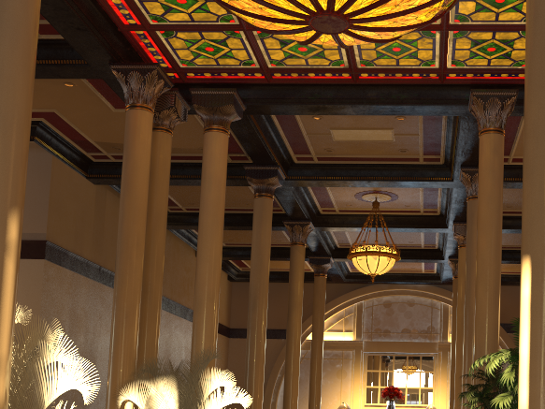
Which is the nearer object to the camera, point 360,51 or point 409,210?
point 360,51

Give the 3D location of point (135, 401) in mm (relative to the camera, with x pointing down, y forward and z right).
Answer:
(2503, 10465, -1725)

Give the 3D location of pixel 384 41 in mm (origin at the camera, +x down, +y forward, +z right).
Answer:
(-1927, 10115, 1332)

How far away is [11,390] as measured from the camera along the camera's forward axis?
660 centimetres

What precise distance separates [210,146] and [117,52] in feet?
5.61

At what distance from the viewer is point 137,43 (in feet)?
38.1

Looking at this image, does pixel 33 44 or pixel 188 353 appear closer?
pixel 33 44

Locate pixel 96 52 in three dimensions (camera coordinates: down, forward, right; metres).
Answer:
(-1.87, 11.33, -2.22)

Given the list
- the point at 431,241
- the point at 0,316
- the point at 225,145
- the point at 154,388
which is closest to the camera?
the point at 0,316

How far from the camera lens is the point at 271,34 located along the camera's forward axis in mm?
10055

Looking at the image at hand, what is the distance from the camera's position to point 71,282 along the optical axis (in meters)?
16.2

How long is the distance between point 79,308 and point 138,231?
596 centimetres

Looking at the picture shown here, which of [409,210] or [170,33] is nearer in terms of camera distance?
[170,33]

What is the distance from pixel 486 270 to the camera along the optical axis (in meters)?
10.9

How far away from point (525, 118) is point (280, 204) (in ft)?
40.7

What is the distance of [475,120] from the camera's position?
41.1ft

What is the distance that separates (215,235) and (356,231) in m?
8.75

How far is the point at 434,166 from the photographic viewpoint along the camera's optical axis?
614 inches

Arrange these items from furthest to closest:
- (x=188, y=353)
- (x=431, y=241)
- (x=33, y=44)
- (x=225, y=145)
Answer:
1. (x=188, y=353)
2. (x=431, y=241)
3. (x=225, y=145)
4. (x=33, y=44)

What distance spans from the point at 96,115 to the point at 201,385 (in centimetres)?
539

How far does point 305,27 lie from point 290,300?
405 inches

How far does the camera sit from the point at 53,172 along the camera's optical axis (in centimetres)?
1564

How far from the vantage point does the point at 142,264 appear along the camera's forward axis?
36.5ft
